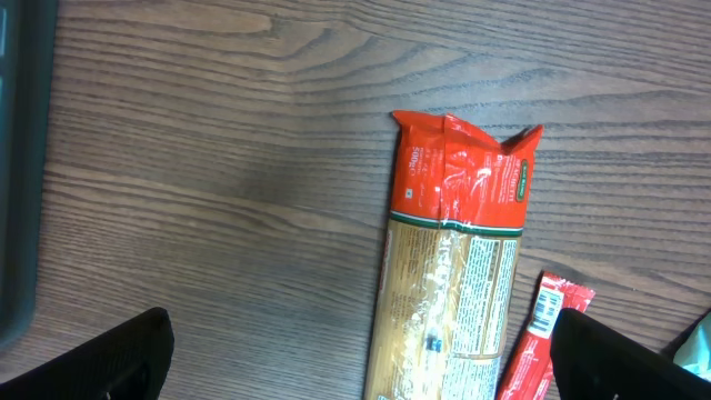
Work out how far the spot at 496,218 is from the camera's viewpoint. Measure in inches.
I'd estimate 8.2 inches.
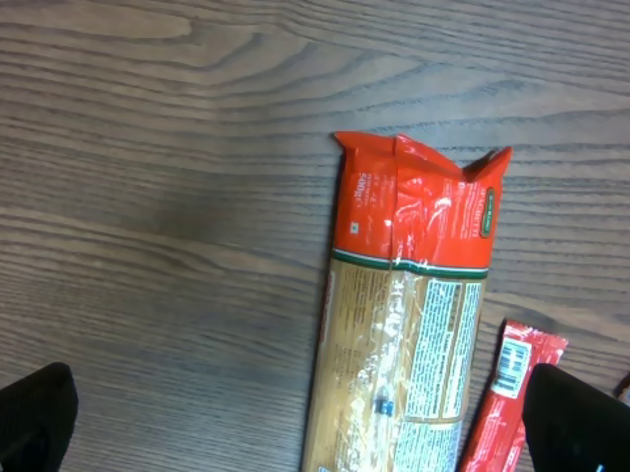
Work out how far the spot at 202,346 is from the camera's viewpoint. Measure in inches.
I'd estimate 10.0 inches.
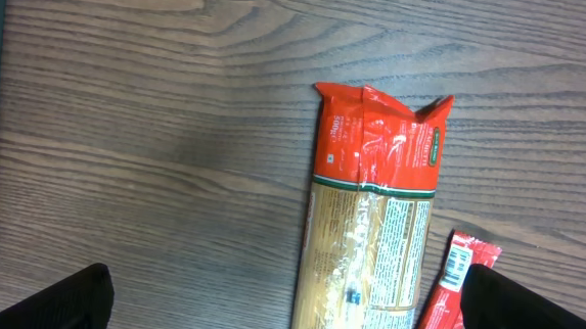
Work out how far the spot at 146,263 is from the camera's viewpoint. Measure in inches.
I'd estimate 10.0 inches.
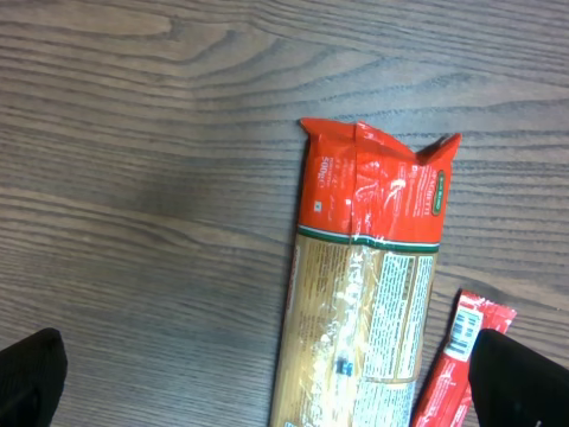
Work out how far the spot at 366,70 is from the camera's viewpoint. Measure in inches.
I'd estimate 9.3 inches.
